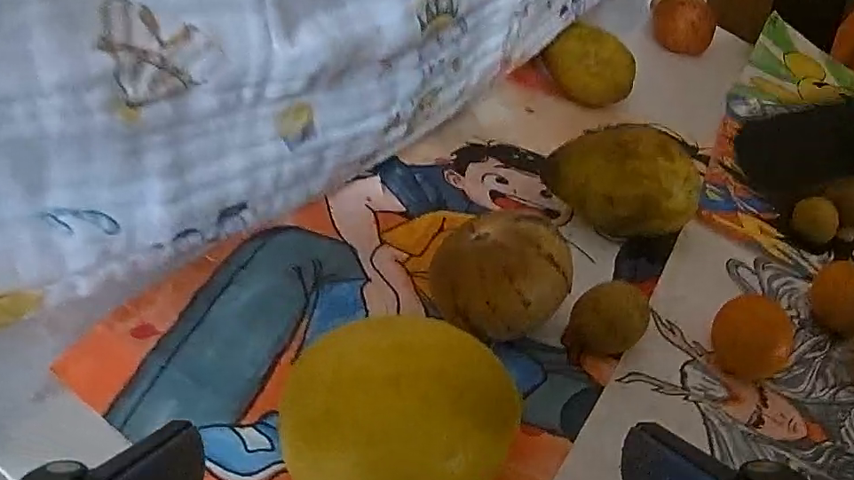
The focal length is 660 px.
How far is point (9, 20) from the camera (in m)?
0.117
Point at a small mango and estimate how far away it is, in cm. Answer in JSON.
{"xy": [589, 62], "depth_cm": 41.4}
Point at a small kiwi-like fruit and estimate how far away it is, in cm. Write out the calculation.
Location: (607, 318)
Endpoints: (603, 359), (608, 282)
Apparent size = √((608 − 603)² + (359 − 282)²) = 77 px
Actual size ≈ 2.8 cm
Depth = focal length × actual size / apparent size = 660 × 2.8 / 77 = 24.0 cm
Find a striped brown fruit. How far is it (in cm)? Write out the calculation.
Location: (502, 275)
Endpoints: (440, 239), (561, 306)
Apparent size = √((561 − 440)² + (306 − 239)²) = 138 px
Actual size ≈ 4.7 cm
Depth = focal length × actual size / apparent size = 660 × 4.7 / 138 = 22.5 cm
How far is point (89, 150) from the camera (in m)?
0.151
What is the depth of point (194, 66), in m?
0.165
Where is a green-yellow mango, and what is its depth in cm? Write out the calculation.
Location: (625, 181)
Endpoints: (616, 125), (631, 238)
Apparent size = √((631 − 616)² + (238 − 125)²) = 114 px
Actual size ≈ 5.2 cm
Depth = focal length × actual size / apparent size = 660 × 5.2 / 114 = 30.1 cm
